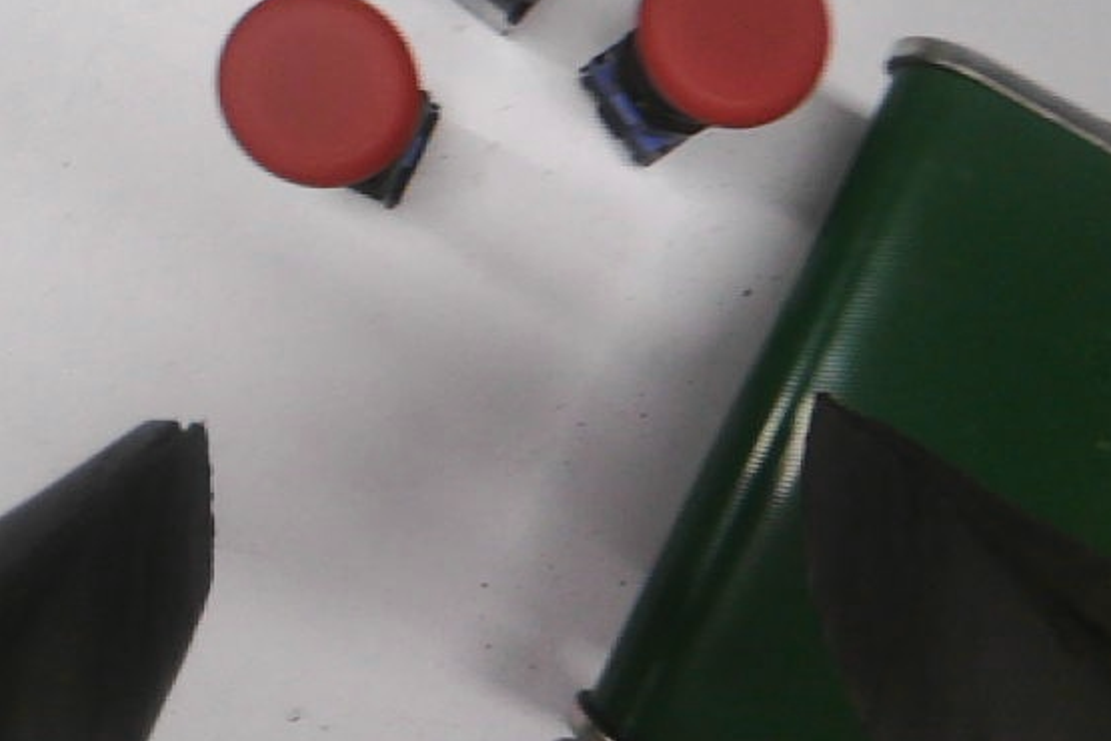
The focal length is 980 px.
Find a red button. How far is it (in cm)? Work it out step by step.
Position in the image: (319, 81)
Opposite edges: (219, 87), (417, 87)
Size in pixels = 417 − 219 = 198 px
Actual size ≈ 3.7 cm
Depth = focal length × actual size / size in pixels = 980 × 3.7 / 198 = 18.3 cm
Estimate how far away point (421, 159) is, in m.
0.256
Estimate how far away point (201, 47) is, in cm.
25.8
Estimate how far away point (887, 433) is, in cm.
10.6
